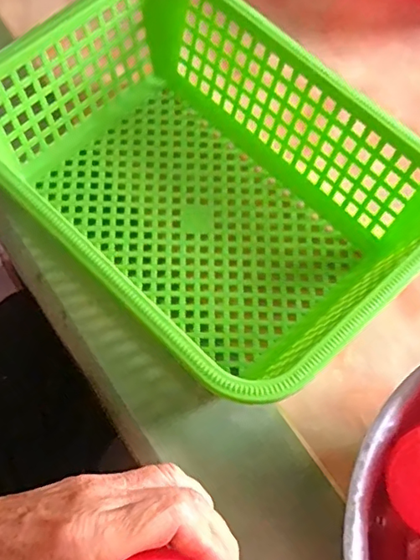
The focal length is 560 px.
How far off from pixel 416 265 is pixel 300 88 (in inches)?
6.34

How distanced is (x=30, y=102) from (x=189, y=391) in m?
0.239

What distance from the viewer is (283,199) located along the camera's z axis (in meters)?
0.464

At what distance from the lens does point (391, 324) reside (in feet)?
1.378

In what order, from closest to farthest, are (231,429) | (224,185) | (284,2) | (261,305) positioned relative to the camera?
(231,429) < (261,305) < (224,185) < (284,2)

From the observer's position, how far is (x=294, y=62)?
428 millimetres

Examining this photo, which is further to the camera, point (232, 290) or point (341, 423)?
point (232, 290)

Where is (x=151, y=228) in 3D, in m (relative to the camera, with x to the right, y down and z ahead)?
(-0.045, -0.036, 0.441)

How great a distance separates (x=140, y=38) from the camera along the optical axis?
18.98 inches

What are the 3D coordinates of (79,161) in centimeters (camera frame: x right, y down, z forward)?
(-10.5, -8.9, 46.6)

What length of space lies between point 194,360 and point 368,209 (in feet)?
0.655

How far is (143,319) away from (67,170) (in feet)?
0.626

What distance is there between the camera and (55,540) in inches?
7.55

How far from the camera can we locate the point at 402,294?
1.418ft

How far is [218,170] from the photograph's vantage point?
0.473 m

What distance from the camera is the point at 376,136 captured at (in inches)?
16.10

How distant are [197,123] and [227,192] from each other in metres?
0.071

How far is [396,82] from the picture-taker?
538 mm

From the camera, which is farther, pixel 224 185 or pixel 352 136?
pixel 224 185

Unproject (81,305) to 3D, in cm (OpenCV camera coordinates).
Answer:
(-9.5, 2.1, 41.0)

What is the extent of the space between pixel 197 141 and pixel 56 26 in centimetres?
13.0

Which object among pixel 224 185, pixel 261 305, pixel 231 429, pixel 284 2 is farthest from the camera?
pixel 284 2

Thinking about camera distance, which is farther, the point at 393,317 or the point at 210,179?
the point at 210,179
